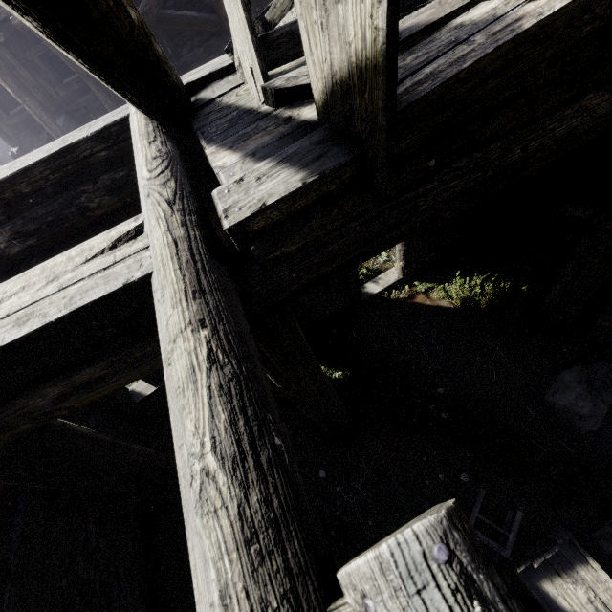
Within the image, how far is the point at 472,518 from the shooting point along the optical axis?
4473 millimetres

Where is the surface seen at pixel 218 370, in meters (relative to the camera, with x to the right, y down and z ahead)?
(-0.33, 0.24, 1.16)

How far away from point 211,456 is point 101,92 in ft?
43.3

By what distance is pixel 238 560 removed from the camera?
80cm

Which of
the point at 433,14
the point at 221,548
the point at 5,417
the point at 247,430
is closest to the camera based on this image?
the point at 221,548

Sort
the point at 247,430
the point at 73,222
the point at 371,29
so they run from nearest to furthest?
1. the point at 247,430
2. the point at 371,29
3. the point at 73,222

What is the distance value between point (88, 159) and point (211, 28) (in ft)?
33.2

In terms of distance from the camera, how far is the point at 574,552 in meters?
4.18

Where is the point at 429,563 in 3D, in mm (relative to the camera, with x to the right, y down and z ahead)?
(285, 592, 703)

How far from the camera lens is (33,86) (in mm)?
11484

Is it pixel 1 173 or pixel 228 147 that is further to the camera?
pixel 1 173

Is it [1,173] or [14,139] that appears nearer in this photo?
[1,173]

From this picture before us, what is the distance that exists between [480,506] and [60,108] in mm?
18288

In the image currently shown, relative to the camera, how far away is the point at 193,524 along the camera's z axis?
91 cm

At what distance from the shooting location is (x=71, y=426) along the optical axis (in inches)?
115

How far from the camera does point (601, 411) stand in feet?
16.7

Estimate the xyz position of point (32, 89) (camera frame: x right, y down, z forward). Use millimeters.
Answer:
(-10288, -8162, 11531)

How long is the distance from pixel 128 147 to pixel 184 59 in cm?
1009

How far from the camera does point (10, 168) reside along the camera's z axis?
317 cm

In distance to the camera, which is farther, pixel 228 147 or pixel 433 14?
pixel 228 147

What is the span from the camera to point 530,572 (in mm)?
4211

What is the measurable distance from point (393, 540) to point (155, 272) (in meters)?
1.50

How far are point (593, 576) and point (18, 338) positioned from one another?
6.72 m
